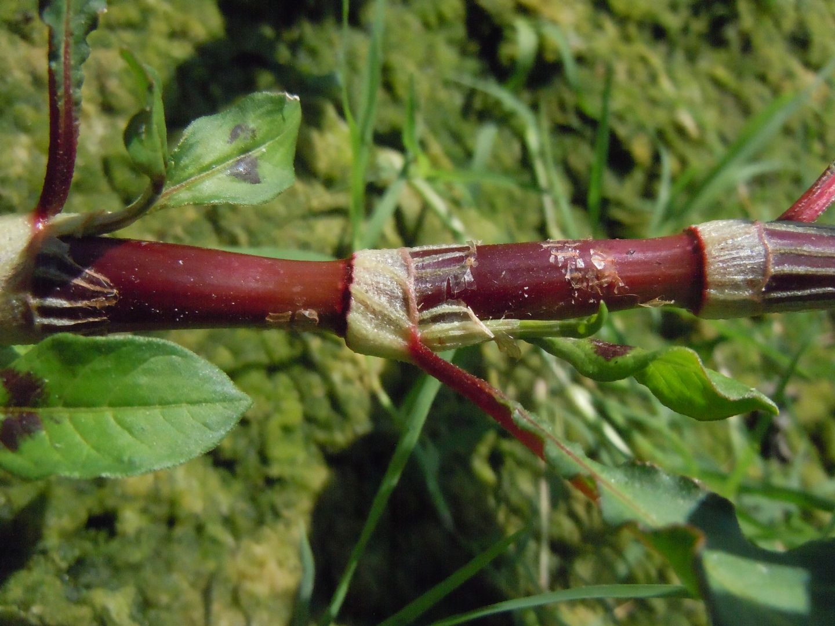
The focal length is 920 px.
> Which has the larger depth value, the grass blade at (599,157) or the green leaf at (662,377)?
the grass blade
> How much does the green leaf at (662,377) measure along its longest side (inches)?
approximately 0.7 in
